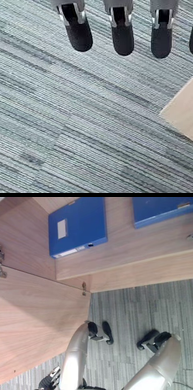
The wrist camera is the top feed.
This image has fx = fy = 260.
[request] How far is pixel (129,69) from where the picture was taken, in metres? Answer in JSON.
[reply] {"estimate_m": 0.612}
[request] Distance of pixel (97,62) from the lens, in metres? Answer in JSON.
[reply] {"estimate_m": 0.620}
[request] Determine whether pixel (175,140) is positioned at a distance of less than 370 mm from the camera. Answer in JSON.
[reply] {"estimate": false}
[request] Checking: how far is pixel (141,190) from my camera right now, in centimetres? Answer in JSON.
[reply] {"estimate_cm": 54.0}
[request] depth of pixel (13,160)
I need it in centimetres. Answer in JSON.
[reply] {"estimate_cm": 57.2}
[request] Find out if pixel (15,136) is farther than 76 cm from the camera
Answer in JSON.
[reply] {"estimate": false}
